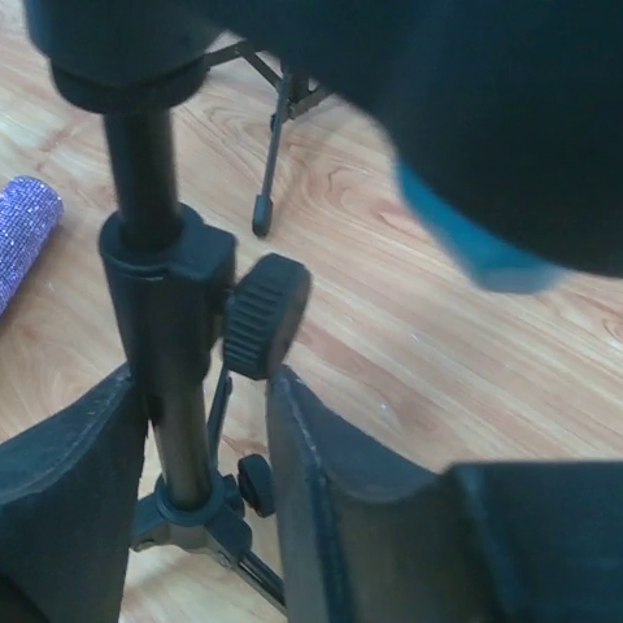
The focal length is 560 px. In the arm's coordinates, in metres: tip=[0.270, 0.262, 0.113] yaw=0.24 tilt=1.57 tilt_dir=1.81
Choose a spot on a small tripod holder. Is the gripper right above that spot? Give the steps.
Small tripod holder: at (297, 97)
Going straight down, the gripper lands at: (247, 505)
Offset right in the picture ≈ 0.039 m
Offset up in the picture ≈ 0.254 m
Picture right, in the arm's axes = (cos(yaw), sin(yaw)) = (cos(0.24), sin(0.24)) = (0.971, 0.238)
Picture up, in the arm's axes = (-sin(yaw), cos(yaw)) = (-0.238, 0.971)
Move = offset right × picture right + offset up × picture up = 0.039 × (0.971, 0.238) + 0.254 × (-0.238, 0.971) = (-0.023, 0.256) m
New position = tip + move = (0.270, 0.262) + (-0.023, 0.256) = (0.247, 0.518) m
Length of the move = √((-0.023)² + 0.256²) = 0.257 m
Lined up (within 0.02 m)? 0.257 ≥ 0.02, so no
